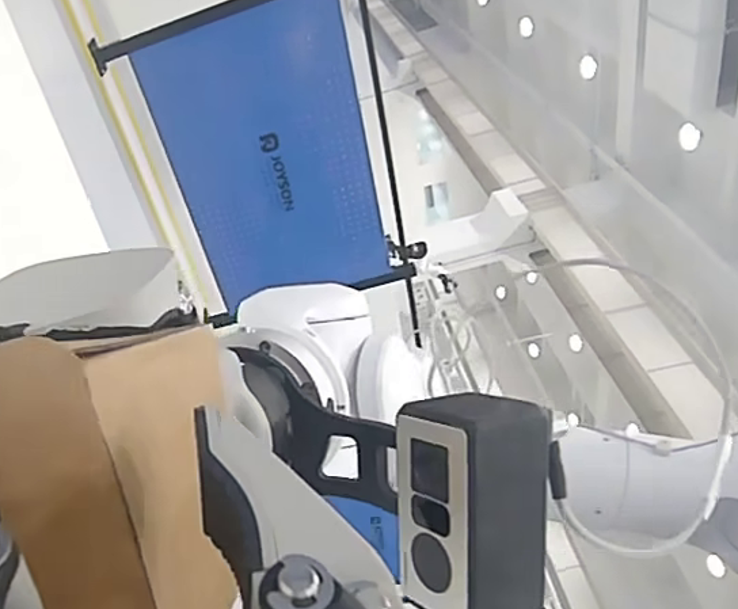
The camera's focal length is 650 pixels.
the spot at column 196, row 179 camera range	3.1 metres
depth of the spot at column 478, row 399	0.2 metres
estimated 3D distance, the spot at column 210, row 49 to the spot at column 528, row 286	5.0 metres
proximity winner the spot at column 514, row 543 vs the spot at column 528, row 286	The spot at column 514, row 543
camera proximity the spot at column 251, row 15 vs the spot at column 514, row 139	The spot at column 251, row 15
